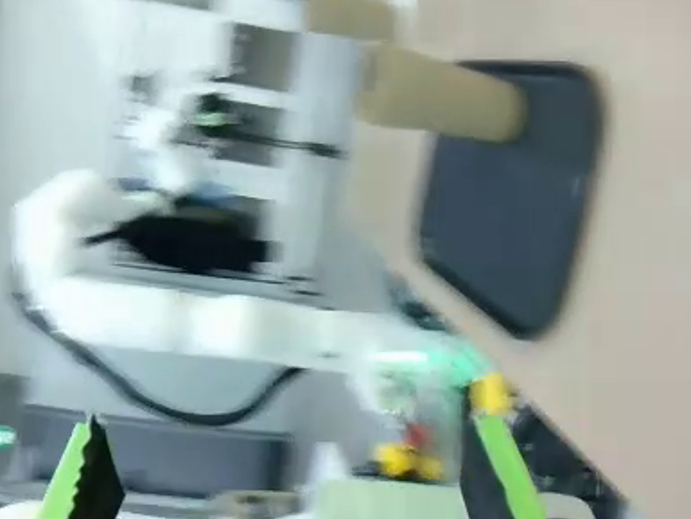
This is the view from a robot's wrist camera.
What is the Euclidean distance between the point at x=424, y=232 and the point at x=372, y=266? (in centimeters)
roughly 257.0 cm
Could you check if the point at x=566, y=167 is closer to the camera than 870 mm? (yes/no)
yes
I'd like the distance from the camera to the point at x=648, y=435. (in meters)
roughly 0.434 m
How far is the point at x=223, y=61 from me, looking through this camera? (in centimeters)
roughly 409.5 cm
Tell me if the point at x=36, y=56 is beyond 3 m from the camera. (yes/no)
yes
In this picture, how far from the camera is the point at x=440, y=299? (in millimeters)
roughly 790 mm
